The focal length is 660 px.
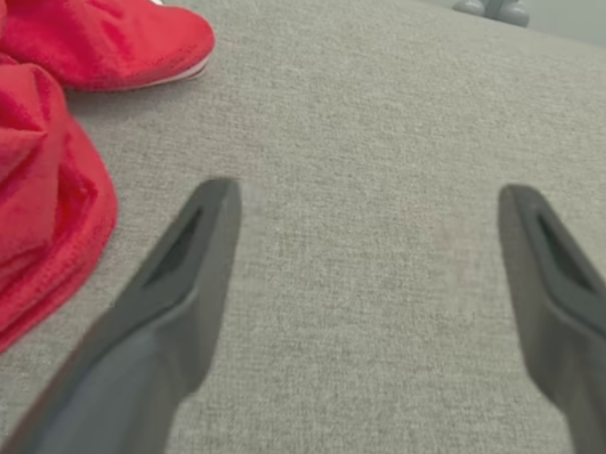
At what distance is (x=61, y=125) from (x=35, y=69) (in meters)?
0.016

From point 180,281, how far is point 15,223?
94 millimetres

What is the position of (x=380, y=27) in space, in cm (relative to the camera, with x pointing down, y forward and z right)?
(-10.6, 33.3, 4.1)

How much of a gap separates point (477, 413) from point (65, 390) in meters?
0.154

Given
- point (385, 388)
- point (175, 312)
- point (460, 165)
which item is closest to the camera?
point (175, 312)

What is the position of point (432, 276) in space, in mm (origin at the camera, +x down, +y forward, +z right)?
(17, 227, 46)

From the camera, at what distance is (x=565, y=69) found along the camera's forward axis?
357 mm

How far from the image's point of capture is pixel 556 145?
29.9 centimetres

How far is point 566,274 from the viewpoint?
8.9 cm

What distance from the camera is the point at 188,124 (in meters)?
0.243

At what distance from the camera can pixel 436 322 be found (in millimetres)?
215

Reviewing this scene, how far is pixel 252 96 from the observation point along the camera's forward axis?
264 mm

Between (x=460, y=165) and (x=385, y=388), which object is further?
(x=460, y=165)

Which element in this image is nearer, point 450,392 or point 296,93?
point 450,392

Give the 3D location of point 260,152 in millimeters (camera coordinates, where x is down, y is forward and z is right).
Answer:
(-28, 243, -16)

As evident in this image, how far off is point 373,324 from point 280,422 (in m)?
0.044

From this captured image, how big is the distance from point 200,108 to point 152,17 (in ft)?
0.125

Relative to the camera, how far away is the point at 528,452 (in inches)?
7.87

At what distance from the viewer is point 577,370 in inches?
3.12

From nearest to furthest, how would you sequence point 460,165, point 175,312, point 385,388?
point 175,312 < point 385,388 < point 460,165

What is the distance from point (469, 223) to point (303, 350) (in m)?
0.093

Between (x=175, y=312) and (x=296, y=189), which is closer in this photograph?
(x=175, y=312)

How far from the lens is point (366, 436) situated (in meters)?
0.183
